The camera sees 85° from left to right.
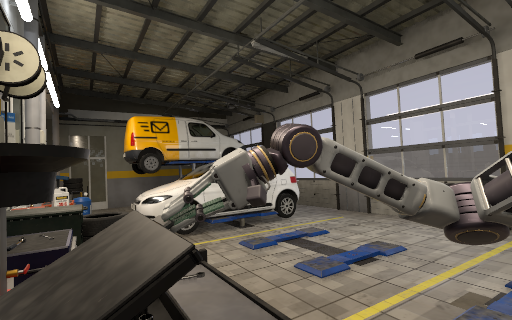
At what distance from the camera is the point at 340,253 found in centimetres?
388.5

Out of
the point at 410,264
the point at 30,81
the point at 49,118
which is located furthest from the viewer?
the point at 49,118

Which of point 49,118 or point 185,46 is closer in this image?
point 185,46

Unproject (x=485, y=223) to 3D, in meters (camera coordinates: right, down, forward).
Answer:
(0.415, 0.115, 0.508)

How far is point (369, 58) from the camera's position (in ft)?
24.191

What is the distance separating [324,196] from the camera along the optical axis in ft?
29.095

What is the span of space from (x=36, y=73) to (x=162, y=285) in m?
3.046

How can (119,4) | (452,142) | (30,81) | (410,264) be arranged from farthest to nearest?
(452,142)
(119,4)
(410,264)
(30,81)

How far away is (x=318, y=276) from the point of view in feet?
10.573

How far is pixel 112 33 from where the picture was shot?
6.848m

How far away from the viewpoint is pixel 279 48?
612.3cm

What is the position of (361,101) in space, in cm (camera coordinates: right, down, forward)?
(283.1, -157.0, 752.7)

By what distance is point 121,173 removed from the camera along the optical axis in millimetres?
11946

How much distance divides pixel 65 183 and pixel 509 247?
38.247 ft

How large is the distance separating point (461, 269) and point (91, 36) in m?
8.672

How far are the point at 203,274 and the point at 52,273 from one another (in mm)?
369

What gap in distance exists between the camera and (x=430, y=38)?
608.4 cm

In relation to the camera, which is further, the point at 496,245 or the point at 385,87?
the point at 385,87

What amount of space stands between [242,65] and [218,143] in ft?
8.851

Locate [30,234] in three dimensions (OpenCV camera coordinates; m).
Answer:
(-1.733, 0.573, 2.156)

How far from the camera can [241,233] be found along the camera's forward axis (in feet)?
18.846

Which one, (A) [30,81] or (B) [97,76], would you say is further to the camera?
(B) [97,76]

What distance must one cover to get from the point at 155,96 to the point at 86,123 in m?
2.923
